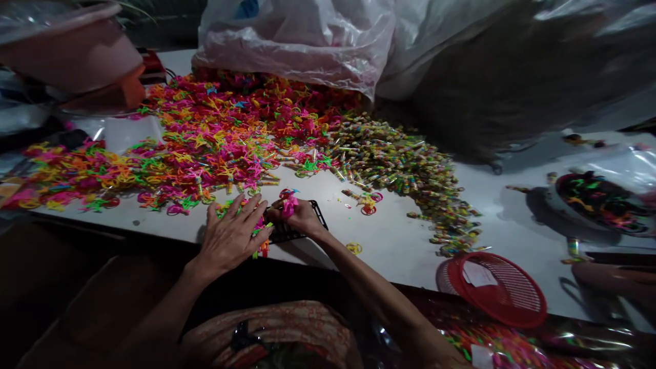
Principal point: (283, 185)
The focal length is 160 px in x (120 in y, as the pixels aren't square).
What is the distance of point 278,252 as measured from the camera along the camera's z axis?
33.9 cm

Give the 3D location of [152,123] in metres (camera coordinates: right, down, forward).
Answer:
(-0.409, -0.255, 0.508)

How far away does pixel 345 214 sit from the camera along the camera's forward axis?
0.394 meters

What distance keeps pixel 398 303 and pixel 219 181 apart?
17.68 inches

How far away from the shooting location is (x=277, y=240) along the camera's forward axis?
351 mm

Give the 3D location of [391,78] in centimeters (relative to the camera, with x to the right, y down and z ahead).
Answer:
(33.7, -44.2, 50.9)

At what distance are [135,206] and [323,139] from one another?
0.533 meters

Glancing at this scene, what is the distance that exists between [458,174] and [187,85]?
955 millimetres

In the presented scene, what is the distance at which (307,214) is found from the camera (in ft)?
0.941

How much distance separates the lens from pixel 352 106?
0.518m

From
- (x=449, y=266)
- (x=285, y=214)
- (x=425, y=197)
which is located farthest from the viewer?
(x=425, y=197)

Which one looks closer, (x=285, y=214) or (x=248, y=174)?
(x=285, y=214)

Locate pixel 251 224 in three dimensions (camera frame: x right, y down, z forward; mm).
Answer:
(-51, 83, 259)

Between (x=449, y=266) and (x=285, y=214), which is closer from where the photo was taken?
(x=285, y=214)

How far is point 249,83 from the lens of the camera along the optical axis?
1.716ft

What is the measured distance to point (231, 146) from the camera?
0.412 metres

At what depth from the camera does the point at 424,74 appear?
448mm

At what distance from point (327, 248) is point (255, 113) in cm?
50.8

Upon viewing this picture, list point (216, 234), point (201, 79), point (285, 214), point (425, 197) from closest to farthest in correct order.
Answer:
point (216, 234), point (285, 214), point (425, 197), point (201, 79)

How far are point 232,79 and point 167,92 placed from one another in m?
0.248

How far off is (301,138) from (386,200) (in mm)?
329

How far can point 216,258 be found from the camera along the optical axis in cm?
21.9

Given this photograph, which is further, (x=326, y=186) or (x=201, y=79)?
(x=201, y=79)
